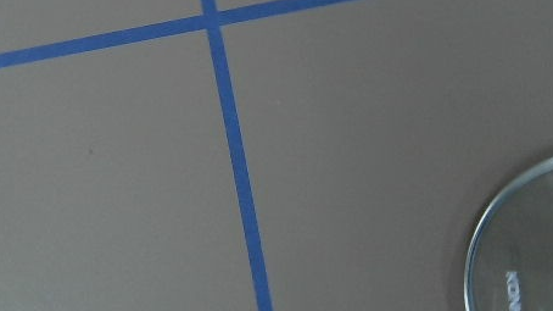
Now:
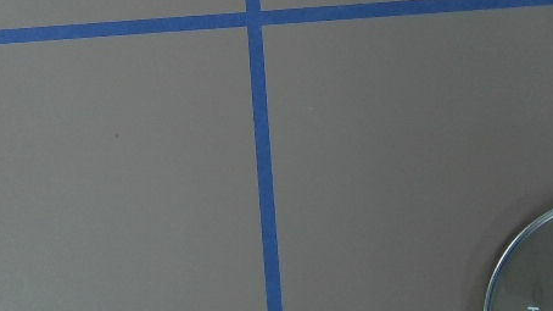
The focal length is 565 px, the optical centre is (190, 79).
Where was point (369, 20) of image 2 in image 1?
[325, 8]
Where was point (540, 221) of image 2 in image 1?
[512, 185]
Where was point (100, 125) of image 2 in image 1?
[72, 144]
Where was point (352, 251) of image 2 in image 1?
[334, 237]
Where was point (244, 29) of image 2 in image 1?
[203, 32]
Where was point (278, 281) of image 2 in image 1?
[265, 274]
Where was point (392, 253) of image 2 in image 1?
[373, 233]
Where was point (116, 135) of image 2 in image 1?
[89, 153]
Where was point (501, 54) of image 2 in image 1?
[458, 26]
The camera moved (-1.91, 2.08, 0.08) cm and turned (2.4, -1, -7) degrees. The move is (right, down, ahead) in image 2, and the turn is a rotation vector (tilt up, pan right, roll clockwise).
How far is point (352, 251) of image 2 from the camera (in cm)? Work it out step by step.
In image 1: (334, 237)
Lens distortion: small
Without the rotation = (334, 237) rotated by (-2.4, 1, 7) degrees = (324, 281)
Disparity in y = 281 − 251 = 30 px
Pixels from centre = 281 − 79 = 202 px
Depth = (focal length × move down − pixels from centre × move ahead) ÷ disparity = (565 × 2.08 − 202 × 0.08) ÷ 30 = (1175.2 − 16.16) ÷ 30 = 1159.04 ÷ 30 = 38.6 cm
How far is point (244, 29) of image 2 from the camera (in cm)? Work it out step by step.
In image 1: (203, 32)
Lens distortion: small
Without the rotation = (203, 32) rotated by (-2.4, 1, 7) degrees = (217, 58)
Disparity in y = 58 − 29 = 29 px
Pixels from centre = 58 − 79 = -21 px
Depth = (focal length × move down − pixels from centre × move ahead) ÷ disparity = (565 × 2.08 − (-21) × 0.08) ÷ 29 = (1175.2 − (-1.68)) ÷ 29 = 1176.88 ÷ 29 = 40.6 cm
